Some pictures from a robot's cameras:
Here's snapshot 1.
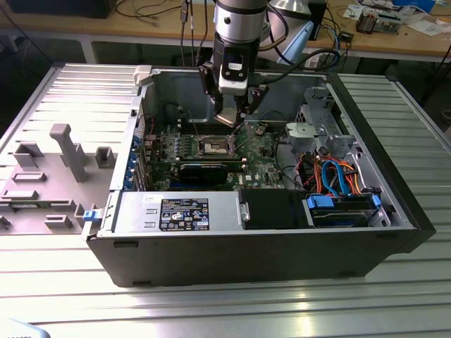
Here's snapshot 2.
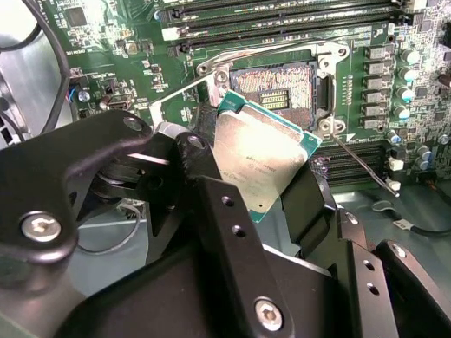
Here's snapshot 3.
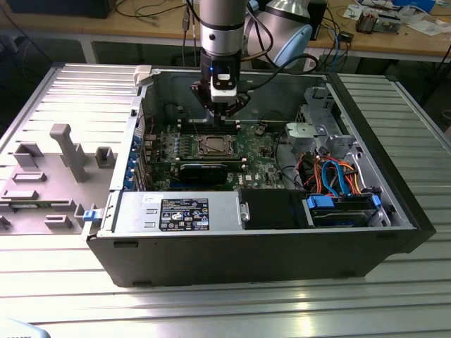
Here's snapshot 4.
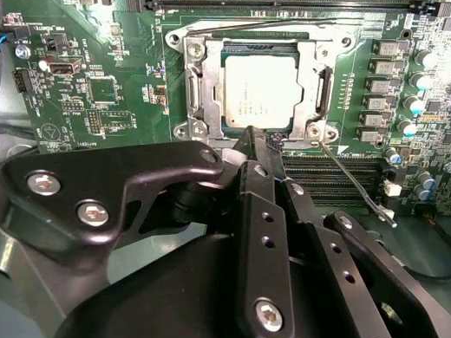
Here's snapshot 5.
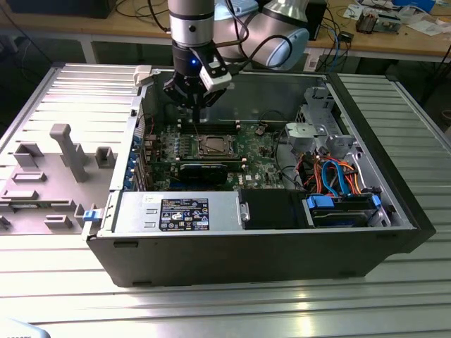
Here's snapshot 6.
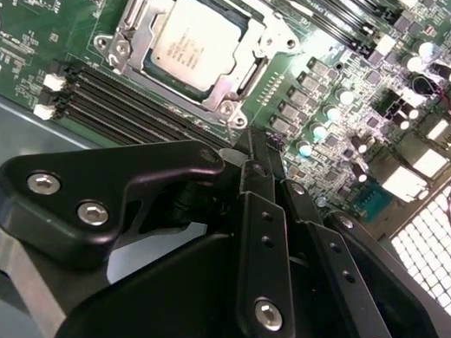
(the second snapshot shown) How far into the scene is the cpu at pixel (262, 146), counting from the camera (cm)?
Maybe 14.1 centimetres.
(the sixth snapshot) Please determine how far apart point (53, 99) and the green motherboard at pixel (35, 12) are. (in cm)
Looks like 4.9 centimetres.
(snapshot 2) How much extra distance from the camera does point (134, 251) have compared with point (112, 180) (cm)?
Around 15.8 centimetres, I think.
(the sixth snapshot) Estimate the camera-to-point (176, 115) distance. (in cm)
Somewhere near 21.8 centimetres.
